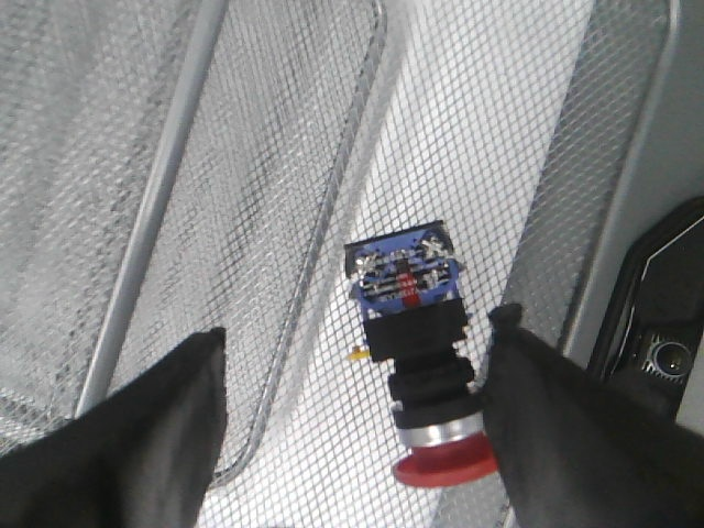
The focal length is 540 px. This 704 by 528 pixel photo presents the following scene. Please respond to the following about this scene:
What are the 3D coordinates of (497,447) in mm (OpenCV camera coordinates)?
(29, 42, 110)

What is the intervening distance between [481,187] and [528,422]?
20.3 centimetres

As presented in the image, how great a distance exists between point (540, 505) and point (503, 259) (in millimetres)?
200

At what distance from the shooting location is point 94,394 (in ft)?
0.49

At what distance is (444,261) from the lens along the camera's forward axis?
7.03 inches

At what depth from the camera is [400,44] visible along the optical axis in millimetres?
296

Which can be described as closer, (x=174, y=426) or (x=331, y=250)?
(x=174, y=426)

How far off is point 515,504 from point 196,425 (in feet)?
0.20

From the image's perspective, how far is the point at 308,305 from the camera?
11.79 inches

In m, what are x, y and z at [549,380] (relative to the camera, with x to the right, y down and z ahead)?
(0.032, 0.023, 0.089)

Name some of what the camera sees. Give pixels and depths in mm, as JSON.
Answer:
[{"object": "button", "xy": [446, 462], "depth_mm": 170}]

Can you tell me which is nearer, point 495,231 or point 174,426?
point 174,426

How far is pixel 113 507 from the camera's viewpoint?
0.228ft

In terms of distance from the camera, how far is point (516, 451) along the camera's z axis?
0.10m

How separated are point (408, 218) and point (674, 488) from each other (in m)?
0.23

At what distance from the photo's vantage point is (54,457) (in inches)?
2.62

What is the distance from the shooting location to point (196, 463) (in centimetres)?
9.6

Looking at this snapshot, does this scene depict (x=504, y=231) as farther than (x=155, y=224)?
Yes
